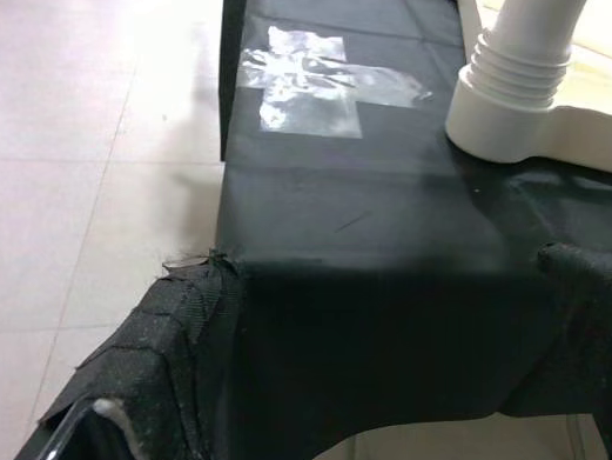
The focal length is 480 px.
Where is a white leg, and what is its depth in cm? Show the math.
Position in the image: (506, 88)
Edge pixels: (493, 29), (569, 57)
Size in the image = √((569 - 493)² + (57 - 29)²) = 81 px
Actual size ≈ 3.6 cm
Depth = focal length · actual size / size in the image = 480 · 3.6 / 81 = 21.3 cm
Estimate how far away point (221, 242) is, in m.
0.165
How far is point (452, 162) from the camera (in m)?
0.235
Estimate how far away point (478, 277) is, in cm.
18.2
